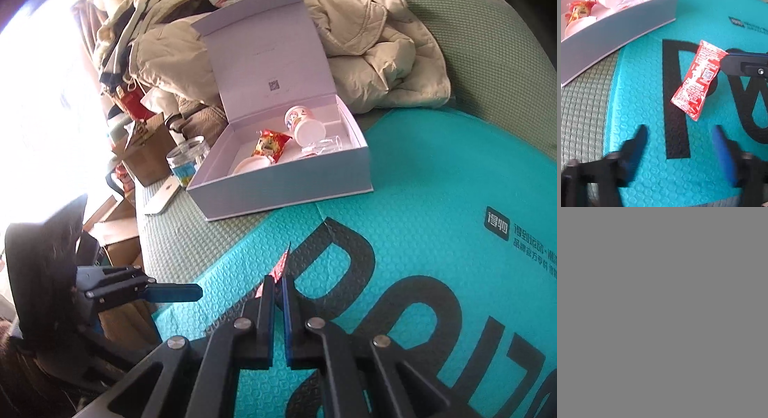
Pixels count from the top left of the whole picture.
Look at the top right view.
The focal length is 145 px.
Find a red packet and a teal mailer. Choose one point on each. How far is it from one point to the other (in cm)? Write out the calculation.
Red packet: at (697, 78), depth ≈ 14.0 cm
Teal mailer: at (643, 106), depth ≈ 15.4 cm
Difference across the image ≈ 6.5 cm
Depth difference = 15.4 - 14.0 = 1.4 cm
Straight-line distance = √(difference across the image² + depth difference²) = √(6.5² + 1.4²) = 6.6 cm
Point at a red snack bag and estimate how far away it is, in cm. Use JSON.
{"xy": [578, 12], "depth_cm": 18.7}
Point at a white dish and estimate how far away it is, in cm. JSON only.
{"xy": [578, 25], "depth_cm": 17.5}
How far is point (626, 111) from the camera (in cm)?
14.7
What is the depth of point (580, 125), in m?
0.128
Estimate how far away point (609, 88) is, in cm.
16.0
